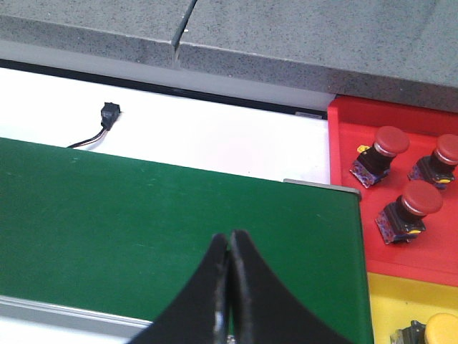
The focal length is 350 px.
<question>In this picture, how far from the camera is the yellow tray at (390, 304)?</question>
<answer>35.6 cm.</answer>
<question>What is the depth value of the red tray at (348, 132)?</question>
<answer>49.9 cm.</answer>
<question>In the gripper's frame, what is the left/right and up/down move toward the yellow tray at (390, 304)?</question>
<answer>Right by 15.9 cm and down by 18.6 cm.</answer>
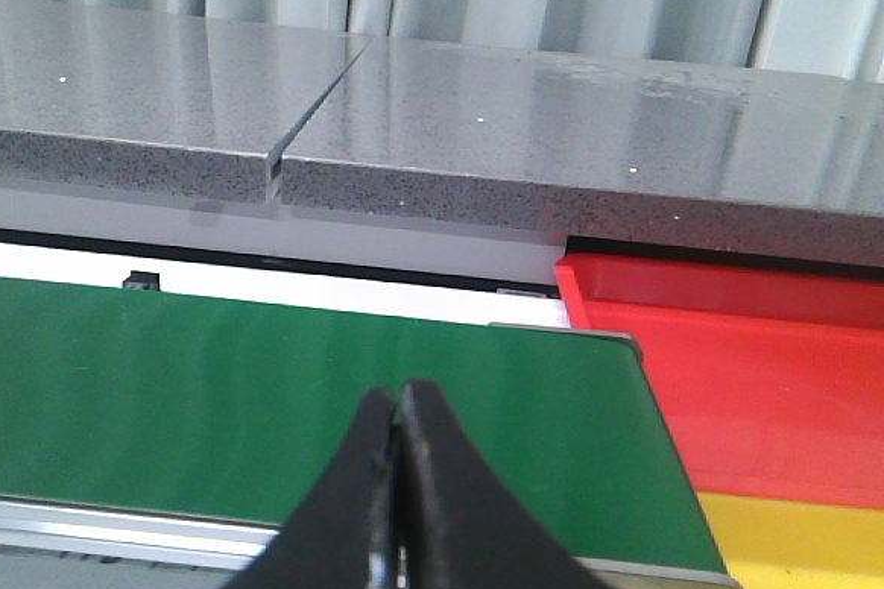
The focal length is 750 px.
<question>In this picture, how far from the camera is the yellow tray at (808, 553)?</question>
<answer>34.0 cm.</answer>
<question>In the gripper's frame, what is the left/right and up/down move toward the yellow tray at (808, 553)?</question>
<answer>Right by 18.3 cm and down by 18.1 cm.</answer>
